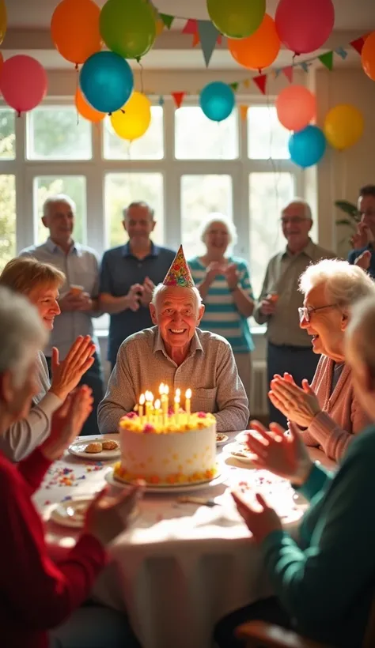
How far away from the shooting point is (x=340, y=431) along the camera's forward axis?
222 centimetres

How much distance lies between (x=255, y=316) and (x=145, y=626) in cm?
329

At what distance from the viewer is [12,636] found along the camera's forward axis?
1.40 metres

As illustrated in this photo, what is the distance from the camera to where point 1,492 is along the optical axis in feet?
4.43

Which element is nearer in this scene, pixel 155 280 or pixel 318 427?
pixel 318 427

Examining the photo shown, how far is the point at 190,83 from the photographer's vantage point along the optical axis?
5852mm

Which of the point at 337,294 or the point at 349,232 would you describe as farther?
the point at 349,232

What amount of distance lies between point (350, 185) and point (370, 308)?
4460mm

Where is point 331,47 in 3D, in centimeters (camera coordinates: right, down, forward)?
(108, -207, 537)

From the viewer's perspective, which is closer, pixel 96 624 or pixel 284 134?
pixel 96 624

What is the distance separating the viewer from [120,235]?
602cm

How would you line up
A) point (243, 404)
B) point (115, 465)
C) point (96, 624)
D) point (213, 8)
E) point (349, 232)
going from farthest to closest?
point (349, 232) > point (213, 8) > point (243, 404) > point (115, 465) > point (96, 624)

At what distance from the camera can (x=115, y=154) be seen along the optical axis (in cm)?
599

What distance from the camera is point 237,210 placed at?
6.14m

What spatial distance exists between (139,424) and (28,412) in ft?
1.41

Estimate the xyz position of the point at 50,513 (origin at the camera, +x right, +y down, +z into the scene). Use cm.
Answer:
(-36, 49, 186)

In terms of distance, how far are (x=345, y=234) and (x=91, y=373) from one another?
2.37 metres

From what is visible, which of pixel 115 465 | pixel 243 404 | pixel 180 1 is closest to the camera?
pixel 115 465

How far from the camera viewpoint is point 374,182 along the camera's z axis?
574cm

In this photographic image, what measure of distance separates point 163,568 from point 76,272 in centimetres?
336

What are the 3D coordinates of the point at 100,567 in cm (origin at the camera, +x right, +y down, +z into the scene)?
(-18, 52, 153)

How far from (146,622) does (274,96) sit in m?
5.10

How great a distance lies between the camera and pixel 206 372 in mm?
2891
